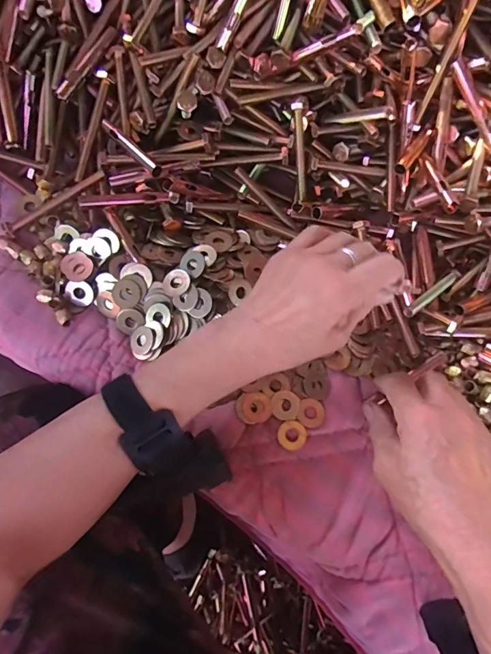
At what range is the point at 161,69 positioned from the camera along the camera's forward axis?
1.285 feet

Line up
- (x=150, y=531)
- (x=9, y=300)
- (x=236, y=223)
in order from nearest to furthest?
(x=9, y=300)
(x=236, y=223)
(x=150, y=531)

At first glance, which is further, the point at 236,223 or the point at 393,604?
the point at 236,223

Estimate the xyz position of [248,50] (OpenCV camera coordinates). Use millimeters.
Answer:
(3, -250, 379)

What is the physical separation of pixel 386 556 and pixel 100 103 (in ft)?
1.511

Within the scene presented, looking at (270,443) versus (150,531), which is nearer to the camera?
(270,443)

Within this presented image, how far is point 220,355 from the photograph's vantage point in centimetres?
28.0

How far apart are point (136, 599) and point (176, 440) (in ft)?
0.524

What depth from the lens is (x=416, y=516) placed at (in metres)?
0.262

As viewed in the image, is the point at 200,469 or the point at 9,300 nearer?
the point at 200,469

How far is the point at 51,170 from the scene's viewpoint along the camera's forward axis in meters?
0.391

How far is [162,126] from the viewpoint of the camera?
40.6 cm

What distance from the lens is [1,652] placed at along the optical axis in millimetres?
299

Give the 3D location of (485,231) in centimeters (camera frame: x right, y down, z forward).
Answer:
(22.6, -9.0, 39.6)

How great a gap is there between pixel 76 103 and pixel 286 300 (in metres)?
0.301

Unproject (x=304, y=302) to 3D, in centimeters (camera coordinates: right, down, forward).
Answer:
(3.8, -1.6, 27.2)

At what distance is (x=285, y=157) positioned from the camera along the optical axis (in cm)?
40.2

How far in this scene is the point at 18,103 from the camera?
15.69 inches

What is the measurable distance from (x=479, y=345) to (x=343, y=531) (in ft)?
0.674

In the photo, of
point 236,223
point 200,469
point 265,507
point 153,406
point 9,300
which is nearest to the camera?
point 153,406

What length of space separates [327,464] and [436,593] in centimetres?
11.7

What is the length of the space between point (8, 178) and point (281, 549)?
1.465ft

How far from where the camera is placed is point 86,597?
1.019 feet
